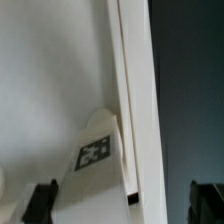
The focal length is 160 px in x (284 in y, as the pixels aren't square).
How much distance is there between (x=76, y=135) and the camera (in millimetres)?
152

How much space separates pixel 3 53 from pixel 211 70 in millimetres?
192

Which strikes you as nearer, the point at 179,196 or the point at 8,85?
the point at 8,85

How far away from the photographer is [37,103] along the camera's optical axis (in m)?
0.147

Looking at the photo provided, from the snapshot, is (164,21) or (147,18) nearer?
(147,18)

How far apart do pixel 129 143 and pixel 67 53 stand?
72 millimetres

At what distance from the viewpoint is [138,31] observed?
11.9cm

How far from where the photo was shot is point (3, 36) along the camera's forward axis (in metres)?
0.139

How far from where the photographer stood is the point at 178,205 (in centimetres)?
16.8

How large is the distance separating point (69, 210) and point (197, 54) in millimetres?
138

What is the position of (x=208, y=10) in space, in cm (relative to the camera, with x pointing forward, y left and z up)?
(14.5, -8.7, 5.1)

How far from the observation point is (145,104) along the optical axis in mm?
126

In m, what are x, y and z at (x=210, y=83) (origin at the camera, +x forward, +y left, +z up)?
(0.153, -0.094, 0.015)

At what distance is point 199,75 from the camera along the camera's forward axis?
0.152m

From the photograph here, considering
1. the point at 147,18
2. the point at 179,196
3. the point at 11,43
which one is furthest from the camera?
the point at 179,196

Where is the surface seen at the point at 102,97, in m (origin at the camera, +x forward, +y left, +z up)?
(0.149, 0.010, 0.007)

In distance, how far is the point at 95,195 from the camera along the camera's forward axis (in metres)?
0.068

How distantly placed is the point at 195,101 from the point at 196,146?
26mm

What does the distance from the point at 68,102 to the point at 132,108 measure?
0.062m

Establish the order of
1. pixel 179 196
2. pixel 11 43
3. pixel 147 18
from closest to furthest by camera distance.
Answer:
pixel 147 18 → pixel 11 43 → pixel 179 196

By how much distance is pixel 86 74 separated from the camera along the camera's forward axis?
0.479 feet

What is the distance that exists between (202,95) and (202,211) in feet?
0.324
